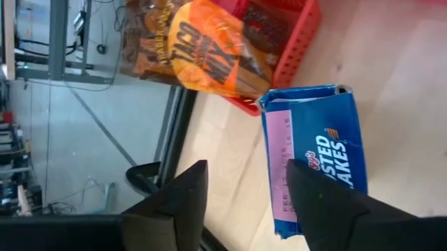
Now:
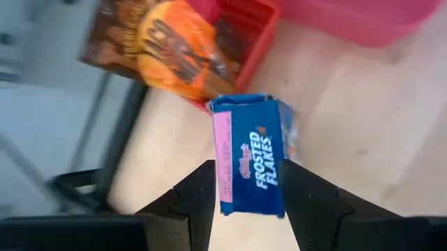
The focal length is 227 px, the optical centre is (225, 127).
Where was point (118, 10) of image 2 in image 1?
[145, 21]
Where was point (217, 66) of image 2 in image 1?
[249, 61]
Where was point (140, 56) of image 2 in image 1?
[174, 60]
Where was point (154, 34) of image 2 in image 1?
[182, 37]
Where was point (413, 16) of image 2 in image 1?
out of view
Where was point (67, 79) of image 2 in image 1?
hidden
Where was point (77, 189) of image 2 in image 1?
[149, 178]
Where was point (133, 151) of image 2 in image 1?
[189, 146]
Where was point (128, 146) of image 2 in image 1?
[185, 141]
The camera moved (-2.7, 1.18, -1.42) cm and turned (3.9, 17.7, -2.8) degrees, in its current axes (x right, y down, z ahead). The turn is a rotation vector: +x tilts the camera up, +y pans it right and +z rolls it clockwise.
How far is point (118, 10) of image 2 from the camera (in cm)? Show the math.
In image 1: (145, 21)
Lens distortion: small
With the camera's turn undone = (145, 21) rotated by (-3.9, -17.7, 2.8) degrees = (64, 17)
Shift in x = 64 − 118 = -54 px
Pixels from centre = 64 − 225 = -161 px
Depth = (focal length × move right − pixels from centre × move ahead) ÷ shift = (227 × (-2.7) − (-161) × (-1.42)) ÷ (-54) = (-612.9 − 228.62) ÷ (-54) = -841.52 ÷ (-54) = 15.6 cm
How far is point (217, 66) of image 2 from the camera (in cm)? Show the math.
In image 1: (249, 61)
Lens distortion: small
With the camera's turn undone = (249, 61) rotated by (-3.9, -17.7, 2.8) degrees = (181, 76)
Shift in x = 181 − 217 = -36 px
Pixels from centre = 181 − 225 = -44 px
Depth = (focal length × move right − pixels from centre × move ahead) ÷ shift = (227 × (-2.7) − (-44) × (-1.42)) ÷ (-36) = (-612.9 − 62.48) ÷ (-36) = -675.38 ÷ (-36) = 18.8 cm
